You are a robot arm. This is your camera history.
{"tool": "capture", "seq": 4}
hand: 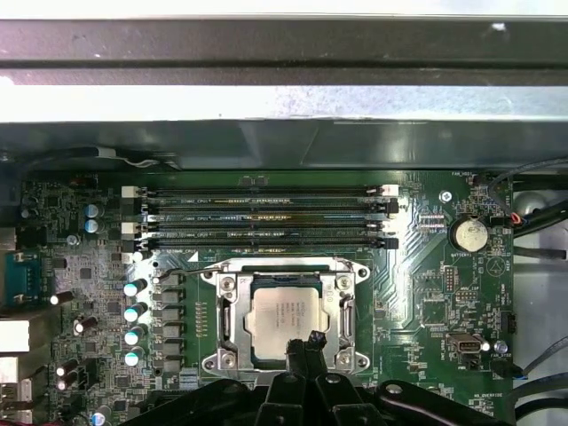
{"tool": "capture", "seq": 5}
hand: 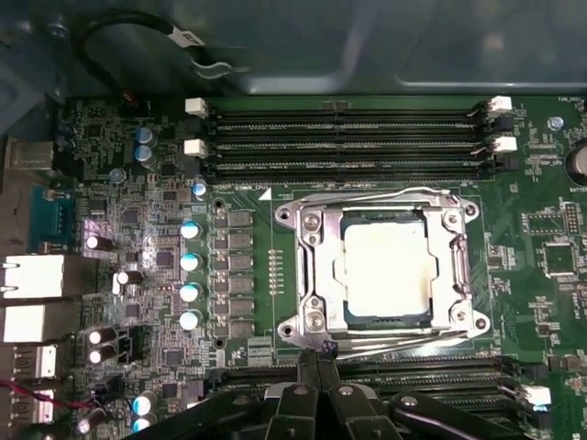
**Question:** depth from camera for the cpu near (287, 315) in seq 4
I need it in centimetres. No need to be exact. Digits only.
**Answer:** 21

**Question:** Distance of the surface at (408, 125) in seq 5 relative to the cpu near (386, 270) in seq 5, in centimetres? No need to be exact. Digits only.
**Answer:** 8

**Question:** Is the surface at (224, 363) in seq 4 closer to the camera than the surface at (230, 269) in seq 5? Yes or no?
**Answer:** No

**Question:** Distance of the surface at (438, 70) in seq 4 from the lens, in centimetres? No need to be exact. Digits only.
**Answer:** 7

